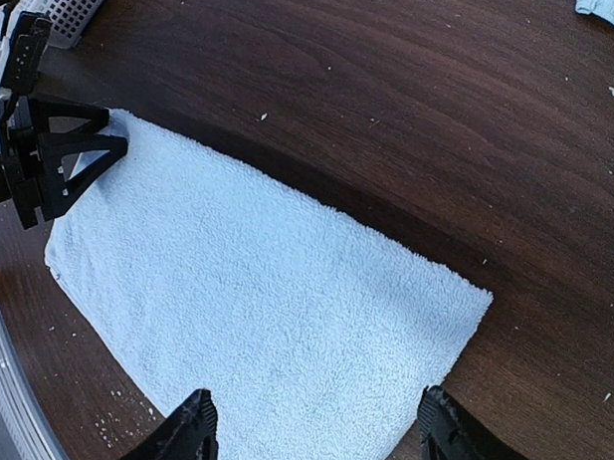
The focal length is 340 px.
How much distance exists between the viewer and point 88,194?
25.7 centimetres

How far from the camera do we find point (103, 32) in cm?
34.1

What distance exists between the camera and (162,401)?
19.3 cm

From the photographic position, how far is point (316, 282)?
0.166m

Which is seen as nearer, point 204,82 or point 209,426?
point 209,426

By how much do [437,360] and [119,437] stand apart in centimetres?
26.6

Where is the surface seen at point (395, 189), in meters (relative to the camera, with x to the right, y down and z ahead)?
(0.047, -0.021, 0.174)

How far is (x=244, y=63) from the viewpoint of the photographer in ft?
0.750

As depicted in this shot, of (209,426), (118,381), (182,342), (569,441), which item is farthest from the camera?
(118,381)

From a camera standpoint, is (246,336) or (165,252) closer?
(246,336)

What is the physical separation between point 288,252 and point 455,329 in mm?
91

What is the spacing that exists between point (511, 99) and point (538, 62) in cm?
3.6

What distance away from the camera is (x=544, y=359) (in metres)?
0.131

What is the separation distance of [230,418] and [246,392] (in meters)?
0.022

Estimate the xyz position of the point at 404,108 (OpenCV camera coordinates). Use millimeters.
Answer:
(55, -69, 179)

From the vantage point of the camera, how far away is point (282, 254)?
176 mm

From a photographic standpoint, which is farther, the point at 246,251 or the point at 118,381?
the point at 118,381

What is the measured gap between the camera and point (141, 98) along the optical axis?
270 mm

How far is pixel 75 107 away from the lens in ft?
0.756

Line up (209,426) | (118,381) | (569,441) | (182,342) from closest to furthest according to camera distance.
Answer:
(209,426) → (569,441) → (182,342) → (118,381)

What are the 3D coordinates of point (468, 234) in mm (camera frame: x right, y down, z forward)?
(81, 2, 157)

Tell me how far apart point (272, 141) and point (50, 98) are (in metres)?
0.204

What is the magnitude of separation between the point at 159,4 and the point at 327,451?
43.6 centimetres
